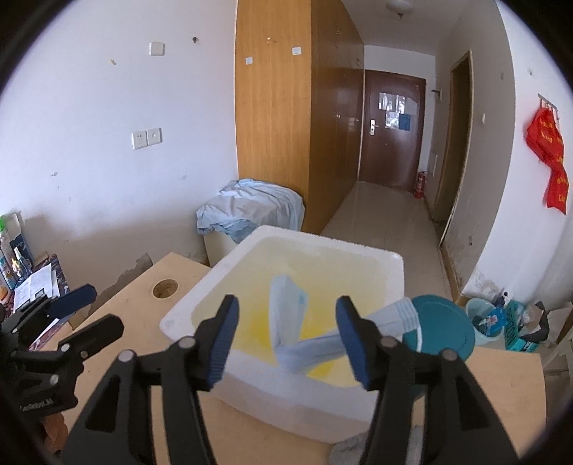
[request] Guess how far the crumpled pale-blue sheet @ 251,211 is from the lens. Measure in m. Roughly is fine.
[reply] 1.28m.
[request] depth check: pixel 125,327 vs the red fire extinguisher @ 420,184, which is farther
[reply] The red fire extinguisher @ 420,184.
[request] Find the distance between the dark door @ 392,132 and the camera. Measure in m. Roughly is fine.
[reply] 3.03m.
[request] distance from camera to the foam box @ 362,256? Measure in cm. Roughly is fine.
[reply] 23cm.
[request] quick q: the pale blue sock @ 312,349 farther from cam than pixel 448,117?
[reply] No.
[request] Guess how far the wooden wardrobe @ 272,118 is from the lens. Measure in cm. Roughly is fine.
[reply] 133cm.
